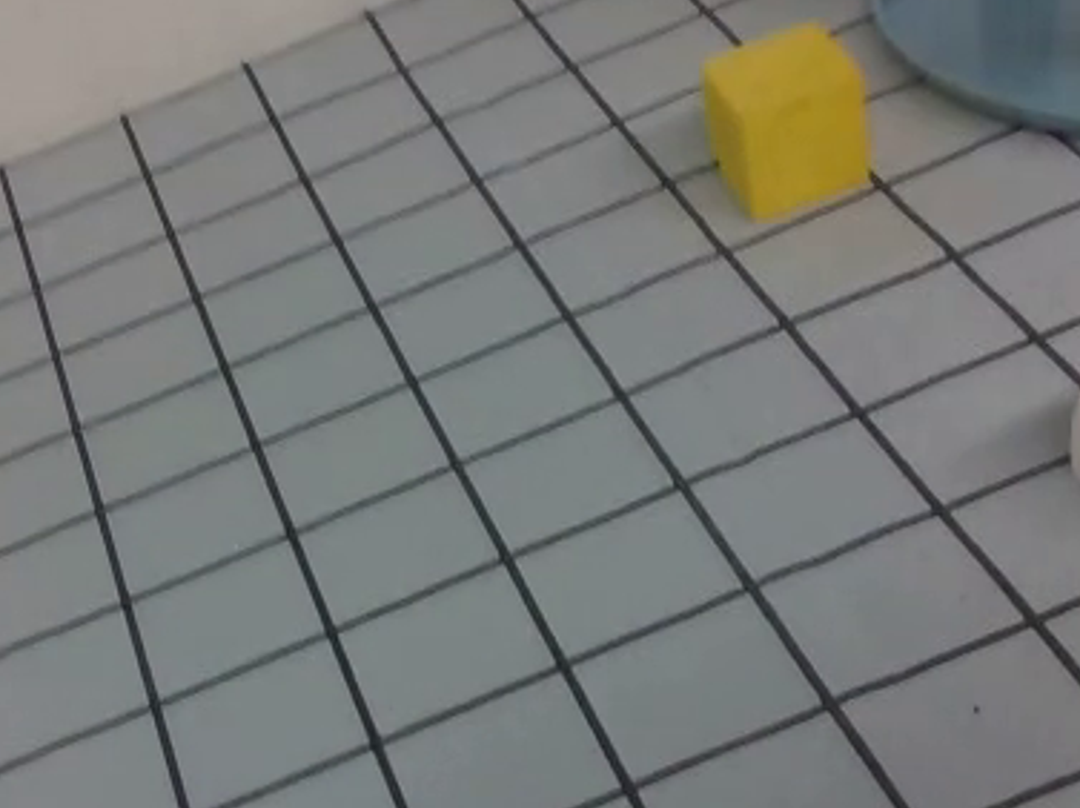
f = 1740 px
[request] To grasp the yellow block near (789, 130), what opening width is needed?
Options: 24 mm | 77 mm | 139 mm | 43 mm
[reply] 43 mm
